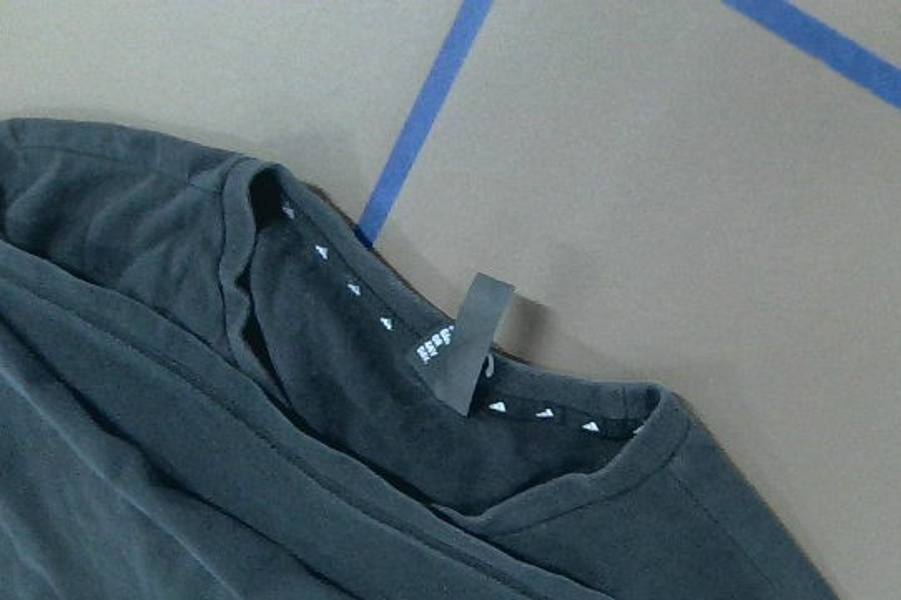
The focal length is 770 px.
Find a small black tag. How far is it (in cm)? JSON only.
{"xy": [449, 356], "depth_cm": 30.2}
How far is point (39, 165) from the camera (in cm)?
34.1
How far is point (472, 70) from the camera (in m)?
0.281
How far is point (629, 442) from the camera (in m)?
0.290
